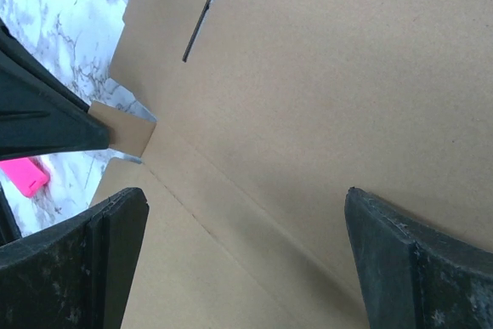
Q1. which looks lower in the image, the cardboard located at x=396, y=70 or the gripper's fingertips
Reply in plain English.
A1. The gripper's fingertips are lower in the image.

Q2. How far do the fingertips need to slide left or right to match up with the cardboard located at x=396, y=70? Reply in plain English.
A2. 60 mm right, approximately.

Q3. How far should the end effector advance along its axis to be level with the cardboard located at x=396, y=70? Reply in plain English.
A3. Close to 36 mm.

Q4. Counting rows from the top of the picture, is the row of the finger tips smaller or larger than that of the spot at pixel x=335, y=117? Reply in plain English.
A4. The row number is larger for the finger tips.

